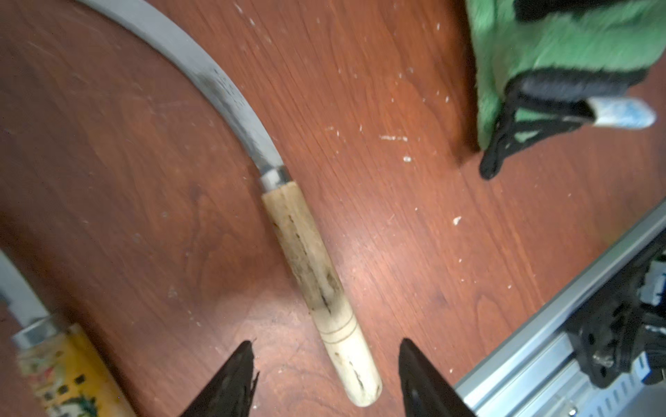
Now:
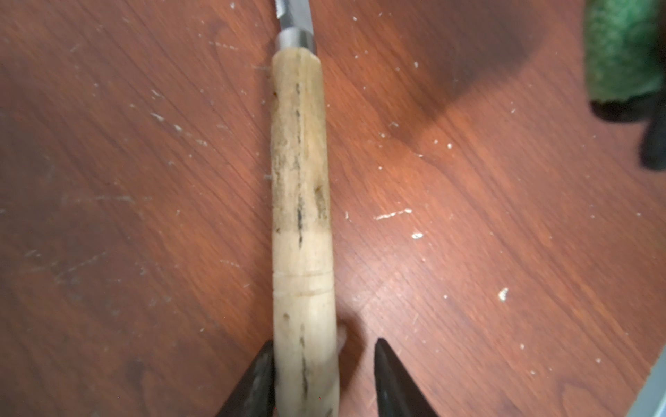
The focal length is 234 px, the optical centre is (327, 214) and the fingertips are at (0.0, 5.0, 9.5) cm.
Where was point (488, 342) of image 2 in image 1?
[437, 249]
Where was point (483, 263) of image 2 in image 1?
[448, 194]
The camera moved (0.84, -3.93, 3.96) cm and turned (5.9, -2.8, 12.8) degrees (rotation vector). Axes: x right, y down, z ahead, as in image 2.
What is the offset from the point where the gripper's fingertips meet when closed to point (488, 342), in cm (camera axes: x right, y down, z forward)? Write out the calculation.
In image 1: (437, 249)
Lens distortion: small
With the camera's turn undone = (437, 249) rotated by (-5.9, 2.8, -12.8) degrees = (461, 247)
Shift in y = 247 - 342 = -95 px
Pixels from centre = 247 - 214 = 33 px
Depth = (focal length × move down - pixels from centre × move ahead) / shift = (234 × (-3.93) - 33 × 3.96) / (-95) = (-919.62 - 130.68) / (-95) = -1050.3 / (-95) = 11.1 cm
Right of the camera ≈ 7.6 cm
Down from the camera ≈ 5.6 cm
From the fingertips = (right, down, depth) - fingertips = (7.6, 5.6, 11.1) - (0.0, 5.0, 9.5) = (7.6, 0.6, 1.6) cm
Is that point where the fingertips would close? no
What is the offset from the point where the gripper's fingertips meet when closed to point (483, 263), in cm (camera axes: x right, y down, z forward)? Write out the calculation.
In image 1: (448, 194)
Lens distortion: small
With the camera's turn undone = (448, 194) rotated by (-5.9, 2.8, -12.8) degrees = (457, 190)
Shift in y = 190 - 263 = -73 px
Pixels from centre = 190 - 214 = -24 px
Depth = (focal length × move down - pixels from centre × move ahead) / shift = (234 × (-3.93) - (-24) × 3.96) / (-73) = (-919.62 - (-95.04)) / (-73) = -824.58 / (-73) = 11.3 cm
Right of the camera ≈ 7.5 cm
Down from the camera ≈ 2.2 cm
From the fingertips = (right, down, depth) - fingertips = (7.5, 2.2, 11.3) - (0.0, 5.0, 9.5) = (7.5, -2.8, 1.8) cm
Is that point where the fingertips would close? no
